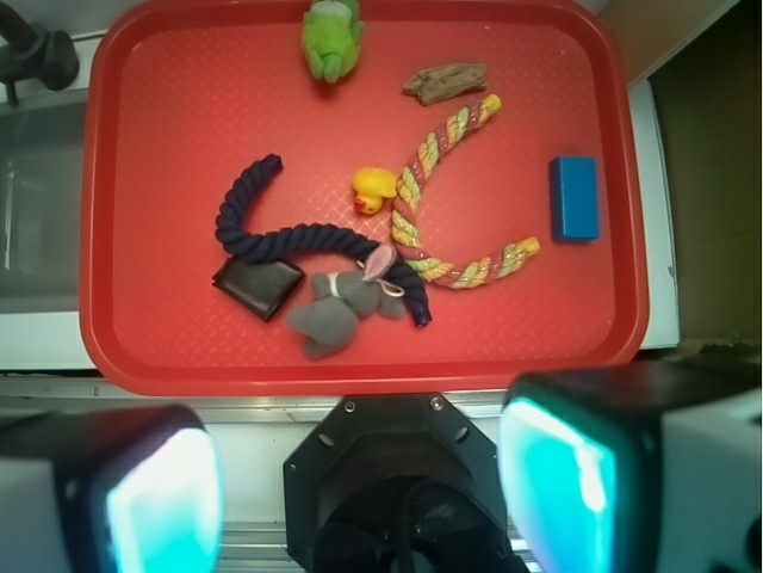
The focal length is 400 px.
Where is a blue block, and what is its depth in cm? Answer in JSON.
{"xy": [572, 197], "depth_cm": 28.8}
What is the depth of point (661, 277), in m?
0.308
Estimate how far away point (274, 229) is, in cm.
29.5
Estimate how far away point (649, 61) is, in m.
0.265
